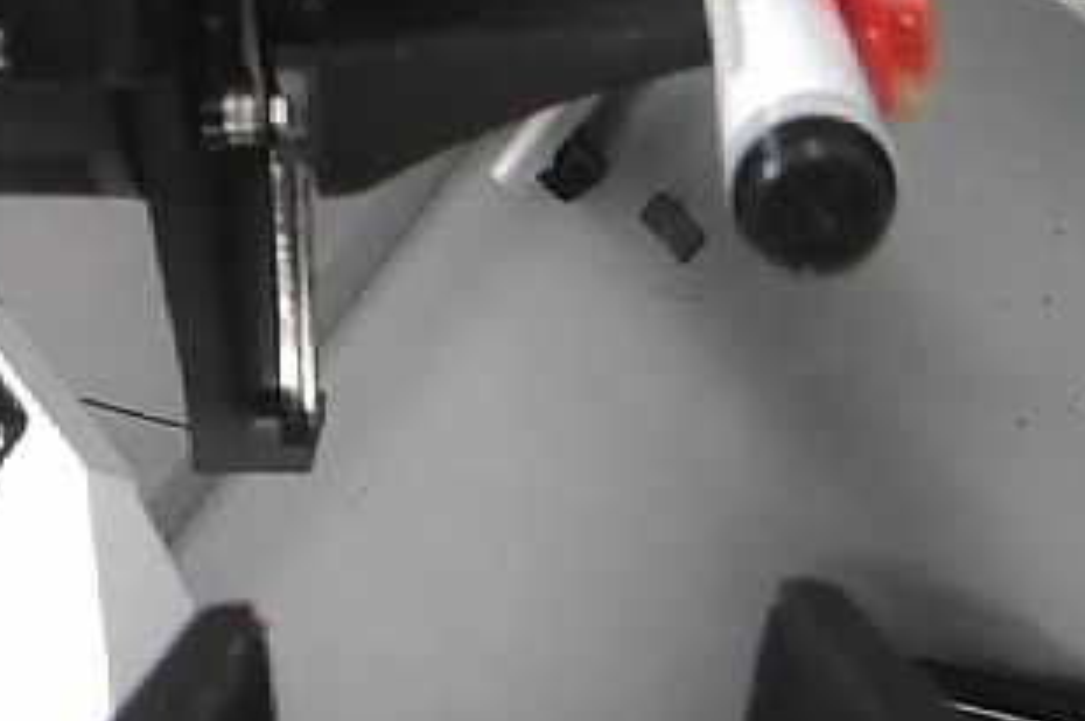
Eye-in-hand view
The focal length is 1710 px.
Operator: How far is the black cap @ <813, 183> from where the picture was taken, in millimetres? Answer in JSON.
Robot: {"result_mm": 152}
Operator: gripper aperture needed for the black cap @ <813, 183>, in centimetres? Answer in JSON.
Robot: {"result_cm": 1.4}
